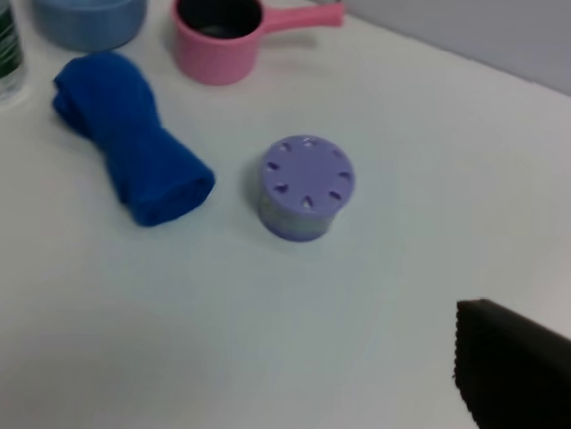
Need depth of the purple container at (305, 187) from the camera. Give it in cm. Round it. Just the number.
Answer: 42
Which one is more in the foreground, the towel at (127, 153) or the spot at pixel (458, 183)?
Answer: towel at (127, 153)
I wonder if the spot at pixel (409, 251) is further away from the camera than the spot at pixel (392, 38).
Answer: no
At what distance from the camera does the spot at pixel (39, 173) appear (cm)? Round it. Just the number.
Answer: 46
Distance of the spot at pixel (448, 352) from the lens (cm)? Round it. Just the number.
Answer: 42
